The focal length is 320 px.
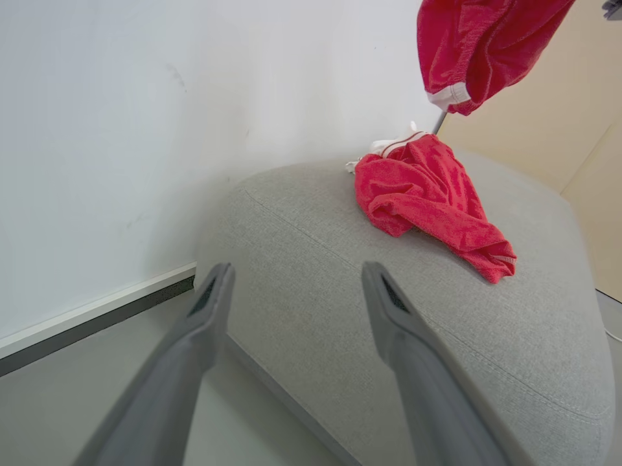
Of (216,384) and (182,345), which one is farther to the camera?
(216,384)

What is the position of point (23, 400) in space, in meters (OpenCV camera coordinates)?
(-0.416, 0.242, 0.403)

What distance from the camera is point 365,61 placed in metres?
0.80

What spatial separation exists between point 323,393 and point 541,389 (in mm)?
233

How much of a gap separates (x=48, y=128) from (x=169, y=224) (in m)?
0.24

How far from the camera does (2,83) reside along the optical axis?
11.28 inches

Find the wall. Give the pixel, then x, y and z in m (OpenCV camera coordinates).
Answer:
[38, 129], at (-0.304, -0.117, 0.330)

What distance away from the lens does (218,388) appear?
1.709 ft

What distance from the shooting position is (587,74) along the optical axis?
3.378 ft

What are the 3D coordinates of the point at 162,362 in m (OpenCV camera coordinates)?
(-0.033, 0.029, 0.067)

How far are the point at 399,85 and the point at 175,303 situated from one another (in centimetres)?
90.8

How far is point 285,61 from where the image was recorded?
1.921 ft

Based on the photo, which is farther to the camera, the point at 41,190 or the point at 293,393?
the point at 293,393

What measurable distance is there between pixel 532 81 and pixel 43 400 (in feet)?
5.06

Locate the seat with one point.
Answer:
(316, 328)

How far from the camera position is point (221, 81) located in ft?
1.63

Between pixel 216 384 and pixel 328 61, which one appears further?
pixel 328 61

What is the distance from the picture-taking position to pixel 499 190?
0.70 meters

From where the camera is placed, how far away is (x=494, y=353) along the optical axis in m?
0.32
